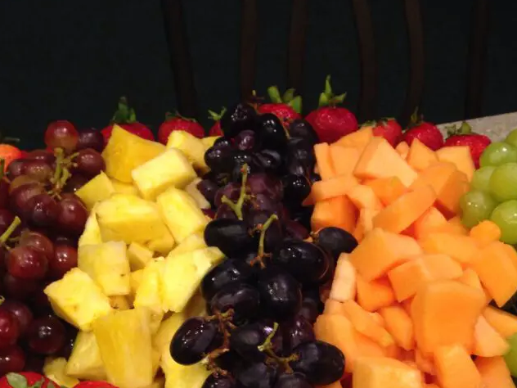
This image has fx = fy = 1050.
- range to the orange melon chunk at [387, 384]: 49.5 centimetres.
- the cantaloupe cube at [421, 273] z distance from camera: 52.0 centimetres.
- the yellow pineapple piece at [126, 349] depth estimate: 50.4 centimetres.
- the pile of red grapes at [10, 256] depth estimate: 53.2 centimetres.
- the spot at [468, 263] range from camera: 54.8 centimetres.
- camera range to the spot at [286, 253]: 52.1 centimetres.
